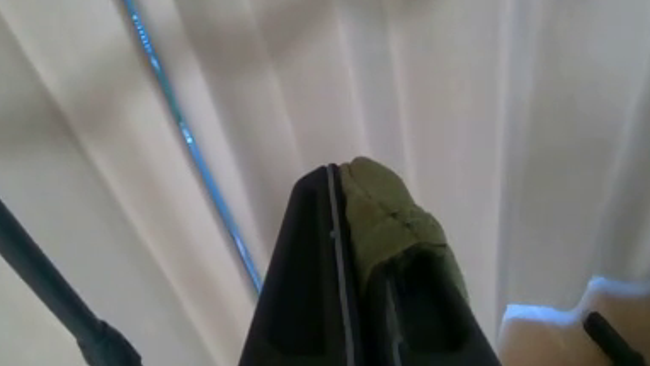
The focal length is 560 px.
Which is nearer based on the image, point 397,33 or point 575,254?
point 397,33

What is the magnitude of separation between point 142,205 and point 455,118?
40.4 cm

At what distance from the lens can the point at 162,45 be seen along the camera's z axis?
1.598 feet

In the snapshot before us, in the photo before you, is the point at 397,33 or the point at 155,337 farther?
the point at 155,337

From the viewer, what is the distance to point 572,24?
2.379 feet

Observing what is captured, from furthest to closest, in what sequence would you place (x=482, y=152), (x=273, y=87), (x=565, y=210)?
(x=565, y=210) → (x=482, y=152) → (x=273, y=87)

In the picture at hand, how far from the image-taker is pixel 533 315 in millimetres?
1203

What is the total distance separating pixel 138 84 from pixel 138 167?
0.392 ft

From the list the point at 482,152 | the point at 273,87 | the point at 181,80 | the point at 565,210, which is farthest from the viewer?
the point at 565,210

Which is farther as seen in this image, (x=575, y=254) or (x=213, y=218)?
(x=575, y=254)

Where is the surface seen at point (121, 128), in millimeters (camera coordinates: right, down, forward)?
(-206, -56, 554)

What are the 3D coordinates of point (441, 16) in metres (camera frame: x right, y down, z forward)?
(0.127, -0.184, 0.628)

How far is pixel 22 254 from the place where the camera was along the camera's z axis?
0.906ft

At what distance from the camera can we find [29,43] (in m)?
0.495

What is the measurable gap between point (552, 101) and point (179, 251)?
0.558 m

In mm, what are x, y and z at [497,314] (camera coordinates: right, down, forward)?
(323, 247, 1055)

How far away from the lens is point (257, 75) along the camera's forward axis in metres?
0.602

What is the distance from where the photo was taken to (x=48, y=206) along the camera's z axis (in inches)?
23.29

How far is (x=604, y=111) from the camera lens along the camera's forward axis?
812 mm

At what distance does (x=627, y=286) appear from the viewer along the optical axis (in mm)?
1220

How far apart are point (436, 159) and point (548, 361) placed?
622 mm

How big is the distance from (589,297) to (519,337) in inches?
6.98

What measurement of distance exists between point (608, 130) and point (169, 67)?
0.646m
